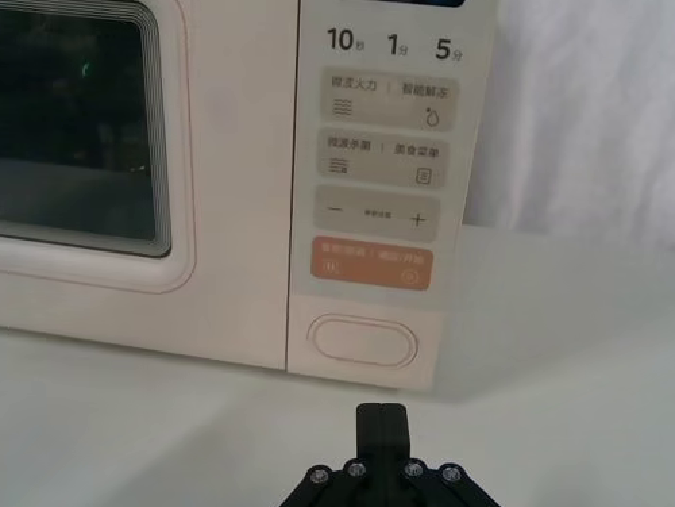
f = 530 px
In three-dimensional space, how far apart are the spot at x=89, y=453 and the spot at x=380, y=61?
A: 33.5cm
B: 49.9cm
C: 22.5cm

C

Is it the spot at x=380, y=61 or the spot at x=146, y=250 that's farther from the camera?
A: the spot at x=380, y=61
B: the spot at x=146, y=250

B

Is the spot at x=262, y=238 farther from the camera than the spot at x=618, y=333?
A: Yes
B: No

B

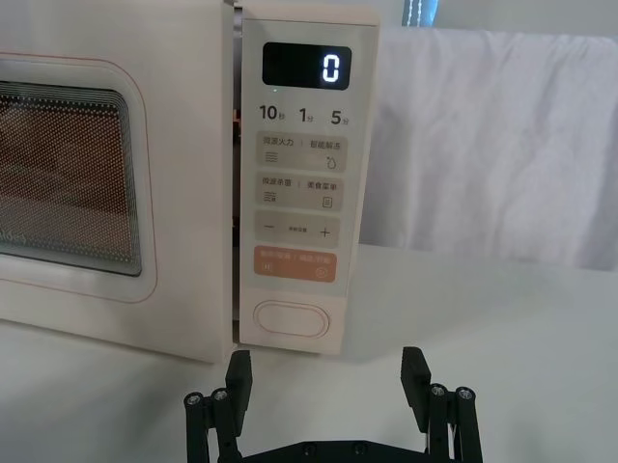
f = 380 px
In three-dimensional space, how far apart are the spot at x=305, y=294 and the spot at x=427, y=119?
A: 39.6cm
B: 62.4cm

A

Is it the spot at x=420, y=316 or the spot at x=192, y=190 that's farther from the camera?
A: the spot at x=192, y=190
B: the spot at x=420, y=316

B

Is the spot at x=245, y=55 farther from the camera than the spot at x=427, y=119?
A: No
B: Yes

A

